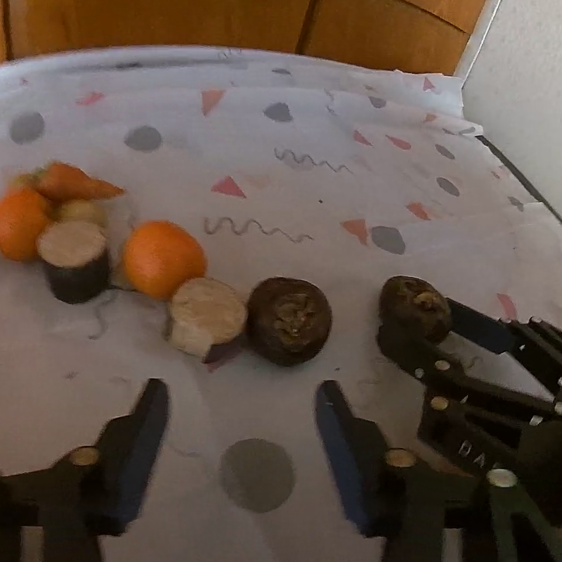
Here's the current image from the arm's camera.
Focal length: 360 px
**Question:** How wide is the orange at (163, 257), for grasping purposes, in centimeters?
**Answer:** about 3.5 centimeters

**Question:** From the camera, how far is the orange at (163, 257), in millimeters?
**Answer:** about 155 millimeters

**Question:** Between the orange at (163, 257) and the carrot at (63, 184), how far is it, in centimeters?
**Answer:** about 7.6 centimeters

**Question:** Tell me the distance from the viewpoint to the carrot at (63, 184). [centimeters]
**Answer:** about 16.9 centimeters

